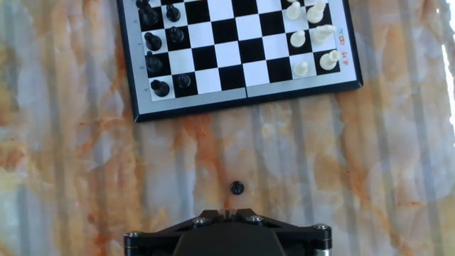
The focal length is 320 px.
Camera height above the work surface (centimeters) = 32
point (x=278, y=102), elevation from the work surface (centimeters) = 0
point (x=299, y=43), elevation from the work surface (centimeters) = 2
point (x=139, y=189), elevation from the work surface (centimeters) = 0
